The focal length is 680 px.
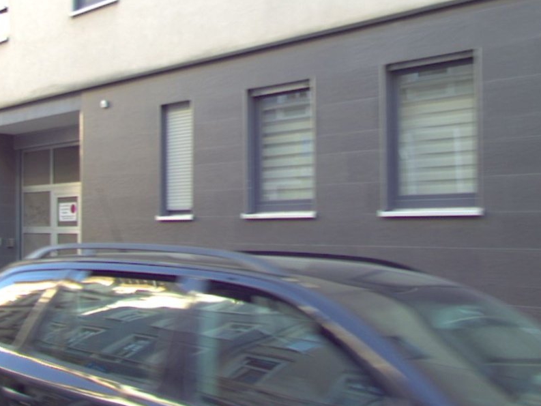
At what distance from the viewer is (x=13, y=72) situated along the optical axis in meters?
10.6

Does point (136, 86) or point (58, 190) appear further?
point (58, 190)

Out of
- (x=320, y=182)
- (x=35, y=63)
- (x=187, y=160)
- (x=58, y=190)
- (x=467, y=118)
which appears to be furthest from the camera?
(x=58, y=190)

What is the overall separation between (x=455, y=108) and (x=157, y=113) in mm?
3665

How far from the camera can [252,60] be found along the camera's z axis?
7448mm

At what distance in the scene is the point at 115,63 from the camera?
29.5 feet

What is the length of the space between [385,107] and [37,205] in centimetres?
781

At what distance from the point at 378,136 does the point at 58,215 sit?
6.54 m

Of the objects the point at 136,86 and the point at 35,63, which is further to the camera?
the point at 35,63

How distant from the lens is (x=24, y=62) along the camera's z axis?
10.4 m

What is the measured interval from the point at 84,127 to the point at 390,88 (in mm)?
5801

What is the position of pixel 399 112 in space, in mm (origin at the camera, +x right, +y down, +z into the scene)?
(1198, -815, 6438)

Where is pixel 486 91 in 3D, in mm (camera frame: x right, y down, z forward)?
(1801, -902, 5814)

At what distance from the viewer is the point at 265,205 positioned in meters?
7.40

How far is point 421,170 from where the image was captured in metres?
6.52

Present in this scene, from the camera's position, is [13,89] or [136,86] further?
[13,89]

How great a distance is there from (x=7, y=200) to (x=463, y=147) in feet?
27.7

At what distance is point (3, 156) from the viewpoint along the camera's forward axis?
11.8 meters

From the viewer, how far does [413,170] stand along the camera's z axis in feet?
21.6

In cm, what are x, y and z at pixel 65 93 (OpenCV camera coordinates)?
(-292, -152, 958)

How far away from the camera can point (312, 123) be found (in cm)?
736

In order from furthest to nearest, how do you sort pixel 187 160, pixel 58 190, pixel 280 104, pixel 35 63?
pixel 58 190
pixel 35 63
pixel 187 160
pixel 280 104

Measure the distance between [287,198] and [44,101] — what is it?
4682 millimetres
